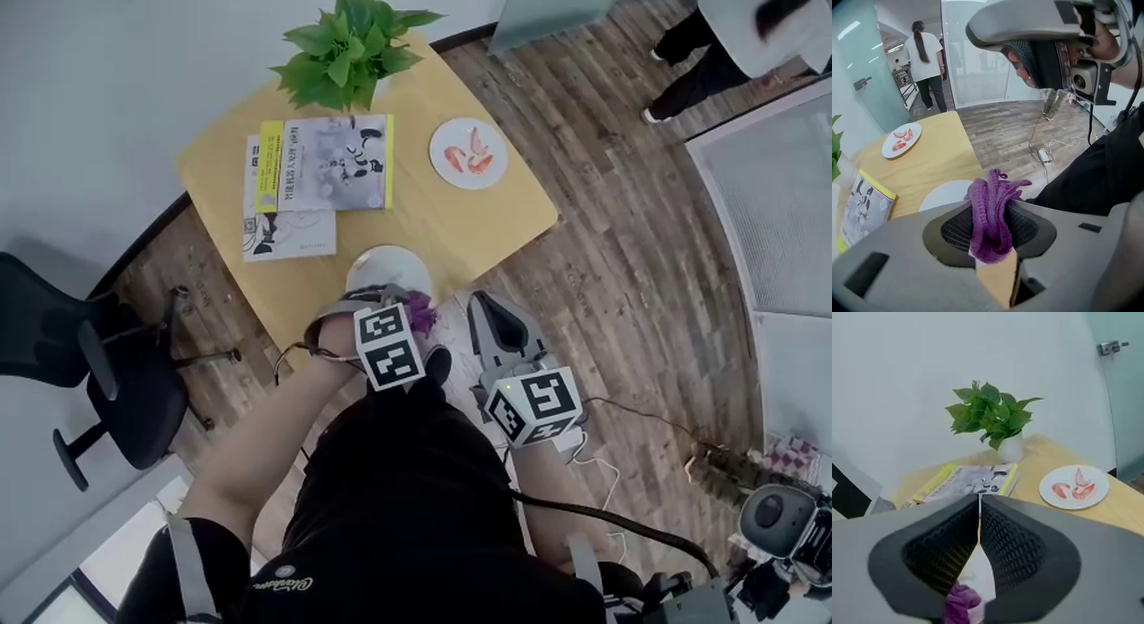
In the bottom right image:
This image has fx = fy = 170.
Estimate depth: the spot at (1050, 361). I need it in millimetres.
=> 836 mm
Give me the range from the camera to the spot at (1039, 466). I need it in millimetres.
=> 507 mm
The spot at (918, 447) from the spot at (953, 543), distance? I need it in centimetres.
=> 99.0 cm
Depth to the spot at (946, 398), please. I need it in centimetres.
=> 88.6 cm
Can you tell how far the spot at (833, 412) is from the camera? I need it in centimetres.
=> 86.0 cm
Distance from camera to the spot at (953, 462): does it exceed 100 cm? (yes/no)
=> no
